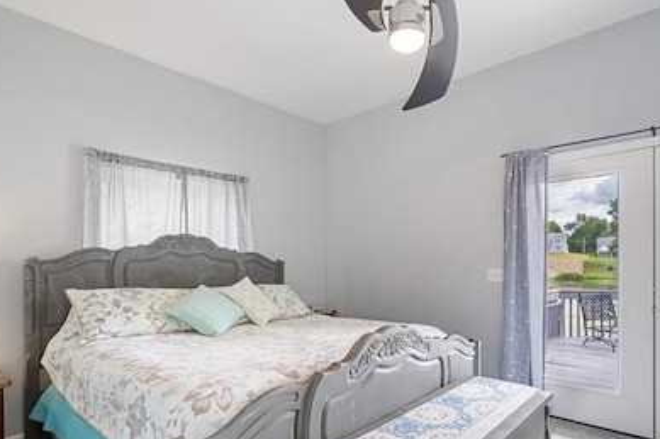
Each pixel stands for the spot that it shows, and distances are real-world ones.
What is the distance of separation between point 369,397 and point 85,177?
9.09ft

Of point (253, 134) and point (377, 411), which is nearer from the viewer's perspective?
point (377, 411)

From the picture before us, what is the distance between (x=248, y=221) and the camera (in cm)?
424

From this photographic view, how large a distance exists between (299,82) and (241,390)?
3.21m

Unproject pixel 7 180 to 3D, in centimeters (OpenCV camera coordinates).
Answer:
(-214, -22, 315)

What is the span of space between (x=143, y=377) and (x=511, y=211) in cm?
279

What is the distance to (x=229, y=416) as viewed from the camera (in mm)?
1437

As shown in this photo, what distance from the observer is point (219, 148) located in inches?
166

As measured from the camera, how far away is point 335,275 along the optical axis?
16.1ft

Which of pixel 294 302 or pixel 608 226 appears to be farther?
pixel 294 302

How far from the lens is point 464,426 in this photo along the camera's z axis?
163 cm

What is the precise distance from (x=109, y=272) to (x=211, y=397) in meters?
2.26

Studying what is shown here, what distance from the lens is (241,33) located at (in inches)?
133

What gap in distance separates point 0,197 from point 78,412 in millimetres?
1672

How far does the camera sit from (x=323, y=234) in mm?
5018

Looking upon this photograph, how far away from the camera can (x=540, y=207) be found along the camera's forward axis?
10.1 feet

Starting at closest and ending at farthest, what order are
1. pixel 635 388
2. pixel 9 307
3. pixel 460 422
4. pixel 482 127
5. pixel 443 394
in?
pixel 460 422 < pixel 443 394 < pixel 635 388 < pixel 9 307 < pixel 482 127

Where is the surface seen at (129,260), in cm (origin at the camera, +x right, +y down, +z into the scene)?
(-155, 36, 347)

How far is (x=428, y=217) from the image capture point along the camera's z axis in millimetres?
4004

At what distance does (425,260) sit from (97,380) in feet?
9.36

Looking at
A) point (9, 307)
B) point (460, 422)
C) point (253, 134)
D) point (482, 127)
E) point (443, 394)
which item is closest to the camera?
point (460, 422)

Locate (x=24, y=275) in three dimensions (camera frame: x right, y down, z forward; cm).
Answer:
(-207, 42, 310)

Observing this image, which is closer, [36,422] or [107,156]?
[36,422]
